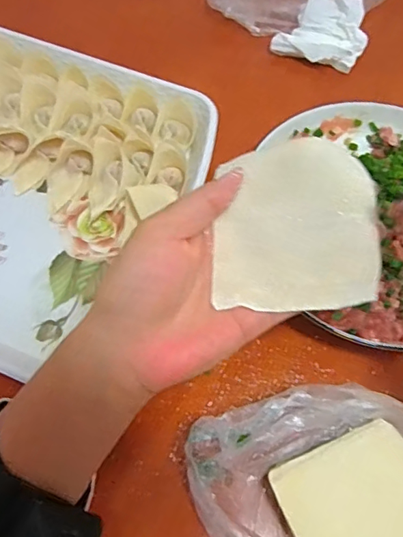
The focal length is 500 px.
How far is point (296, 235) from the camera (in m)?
0.253
